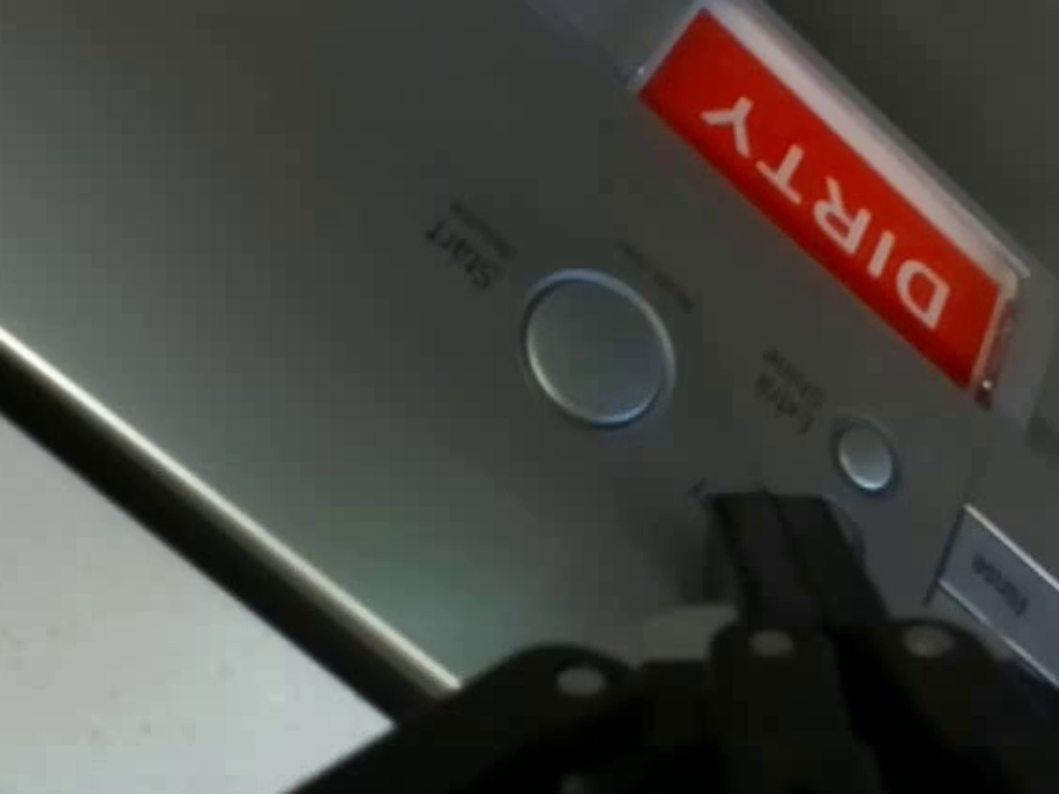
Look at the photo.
**Question:** Let's figure out how wide the round button seen at (593, 334) is.
**Answer:** 2.1 centimeters

**Question:** Who's farther from the camera here, the red DIRTY label seen at (735, 110) or the round button seen at (593, 334)?
**Answer:** The red DIRTY label

